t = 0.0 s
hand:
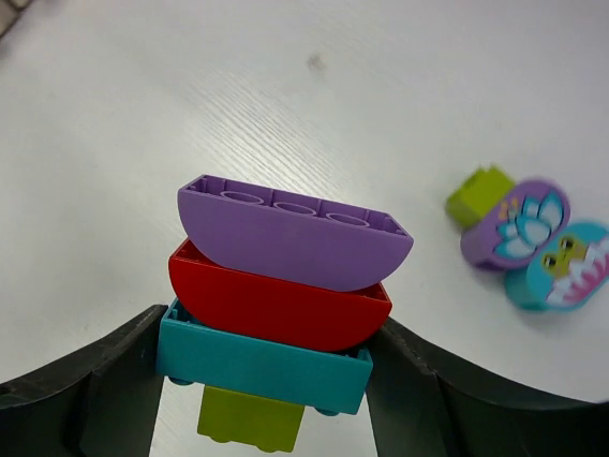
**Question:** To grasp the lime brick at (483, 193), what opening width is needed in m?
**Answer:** 0.024

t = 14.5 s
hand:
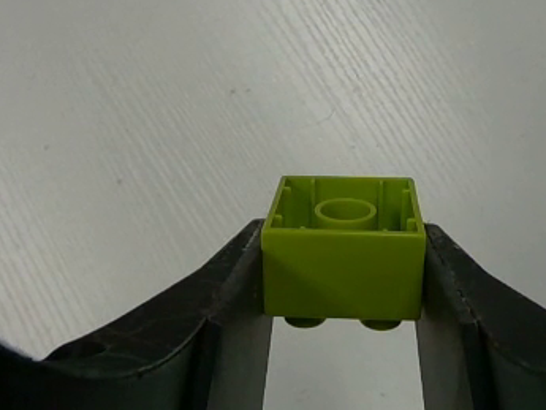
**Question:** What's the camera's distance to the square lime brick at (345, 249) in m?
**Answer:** 0.121

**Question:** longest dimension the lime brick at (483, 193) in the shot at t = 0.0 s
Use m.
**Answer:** 0.044

